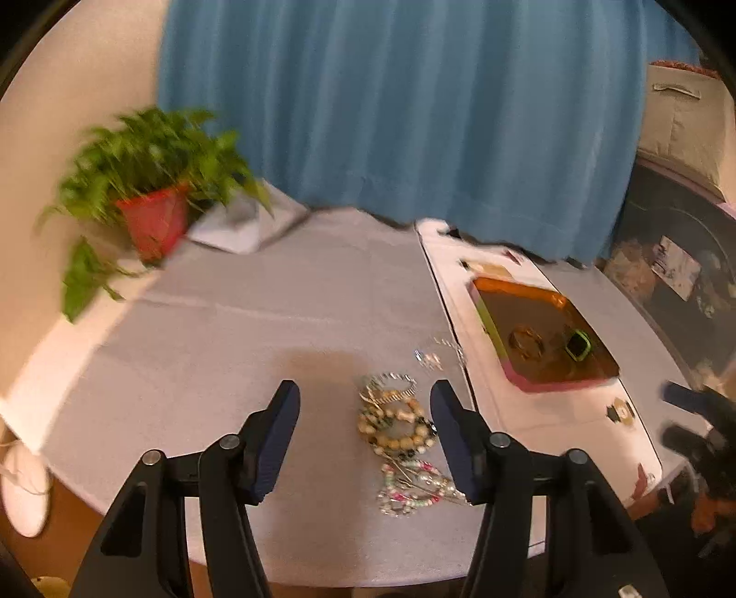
[request] Is the spot at <363, 436> more remote from the camera than the spot at <127, 244>?
[reply] Nope
[request] As seen in the photo, which lies farther from the camera: the spot at <305, 146> or the spot at <384, 181>?
[reply] spot at <384, 181>
[request] Locate the potted plant and estimate the distance from the camera (cm).
[reply] <151, 184>, 34.8 cm
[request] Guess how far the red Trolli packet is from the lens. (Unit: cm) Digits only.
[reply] Not found
[request] What's the distance to the orange-rimmed tray from the camera position? (Unit: cm) Digits only.
[reply] 51.3
[request] Report the depth value at the blue curtain at <415, 115>. (Unit: cm) Digits only.
[reply] 48.9
